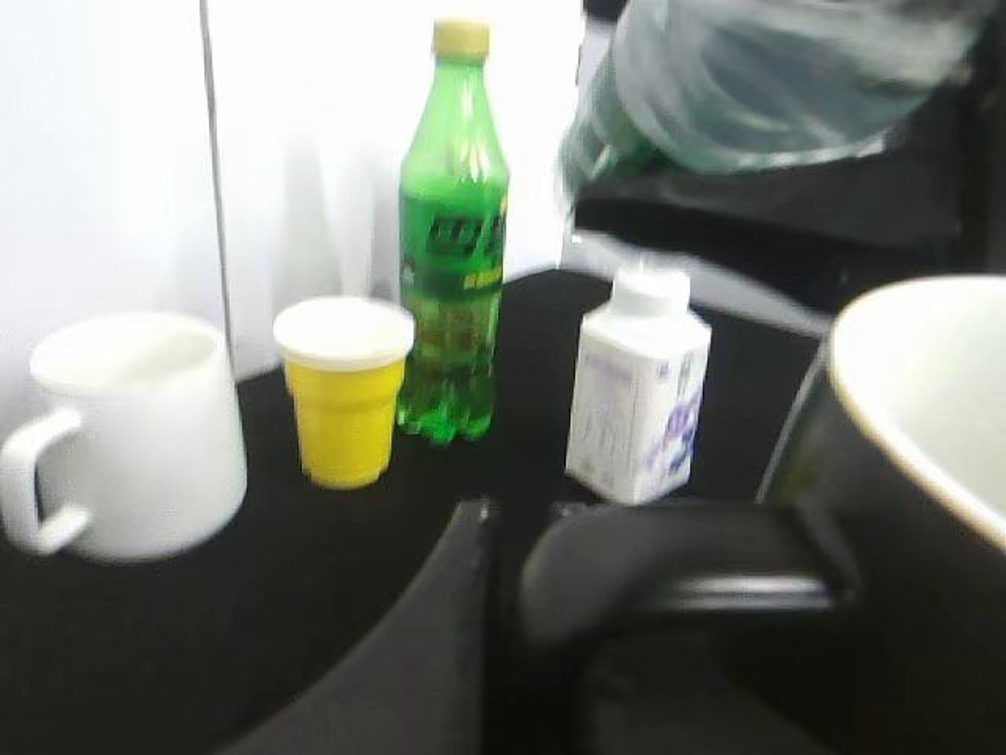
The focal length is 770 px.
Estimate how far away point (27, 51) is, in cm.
37.0
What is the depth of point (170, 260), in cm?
46.2
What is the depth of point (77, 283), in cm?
42.2
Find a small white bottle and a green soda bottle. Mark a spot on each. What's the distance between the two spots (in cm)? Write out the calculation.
Small white bottle: at (638, 394), depth ≈ 38.8 cm
Green soda bottle: at (453, 235), depth ≈ 40.6 cm
Gap across the image ≈ 12.5 cm
Depth gap = 40.6 - 38.8 = 1.8 cm
Straight-line distance = sqrt(gap across the image^2 + depth gap^2) = sqrt(12.5^2 + 1.8^2) = 12.6 cm
